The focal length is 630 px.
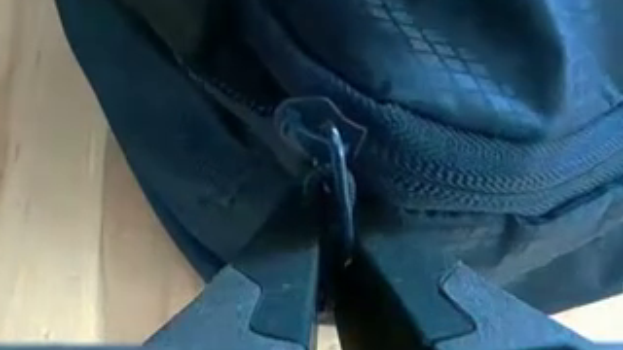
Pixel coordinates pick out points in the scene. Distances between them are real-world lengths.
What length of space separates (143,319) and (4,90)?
81 millimetres

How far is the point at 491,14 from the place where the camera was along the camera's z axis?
9.9 cm

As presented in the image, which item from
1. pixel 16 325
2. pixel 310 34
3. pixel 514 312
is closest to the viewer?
pixel 514 312

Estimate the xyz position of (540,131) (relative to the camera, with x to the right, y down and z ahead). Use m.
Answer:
(0.036, -0.007, 0.102)

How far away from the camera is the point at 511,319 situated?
0.066 m

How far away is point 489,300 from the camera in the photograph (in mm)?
69

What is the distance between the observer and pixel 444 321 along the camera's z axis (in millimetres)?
65

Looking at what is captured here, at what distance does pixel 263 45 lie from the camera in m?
0.097

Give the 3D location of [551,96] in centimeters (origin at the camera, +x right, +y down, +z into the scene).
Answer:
(3.8, -1.3, 10.1)

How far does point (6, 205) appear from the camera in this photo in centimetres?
17.7

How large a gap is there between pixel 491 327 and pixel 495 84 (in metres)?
0.047

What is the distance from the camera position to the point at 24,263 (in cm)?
17.4

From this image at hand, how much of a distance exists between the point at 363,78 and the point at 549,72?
0.030 meters

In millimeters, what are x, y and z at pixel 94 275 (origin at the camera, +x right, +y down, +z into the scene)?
(-61, 28, 177)

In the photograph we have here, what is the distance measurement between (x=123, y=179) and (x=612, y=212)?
12.8 centimetres

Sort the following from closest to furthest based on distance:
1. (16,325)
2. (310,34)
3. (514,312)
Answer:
(514,312) < (310,34) < (16,325)

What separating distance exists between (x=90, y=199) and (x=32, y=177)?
0.060 feet

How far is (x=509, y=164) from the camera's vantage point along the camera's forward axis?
0.103 m

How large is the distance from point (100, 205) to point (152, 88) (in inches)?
2.84

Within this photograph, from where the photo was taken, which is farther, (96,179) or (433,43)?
(96,179)

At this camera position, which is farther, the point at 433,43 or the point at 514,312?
the point at 433,43

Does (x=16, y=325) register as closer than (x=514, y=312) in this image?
No

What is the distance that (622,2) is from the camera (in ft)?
0.367
